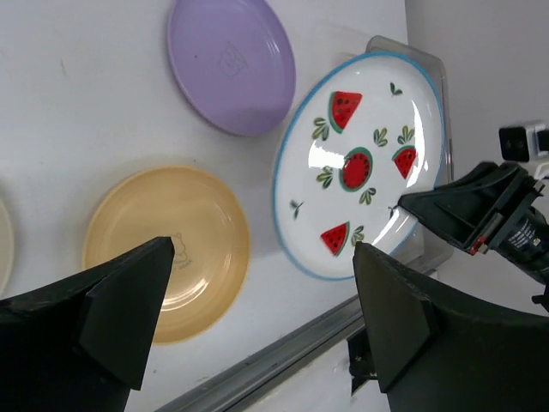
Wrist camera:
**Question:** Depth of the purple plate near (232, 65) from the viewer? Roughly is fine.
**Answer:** The distance from the camera to the purple plate near (232, 65) is 18 inches.

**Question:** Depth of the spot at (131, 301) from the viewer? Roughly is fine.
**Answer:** The distance from the camera to the spot at (131, 301) is 4 inches.

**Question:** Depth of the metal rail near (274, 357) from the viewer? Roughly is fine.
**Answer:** The distance from the camera to the metal rail near (274, 357) is 20 inches.

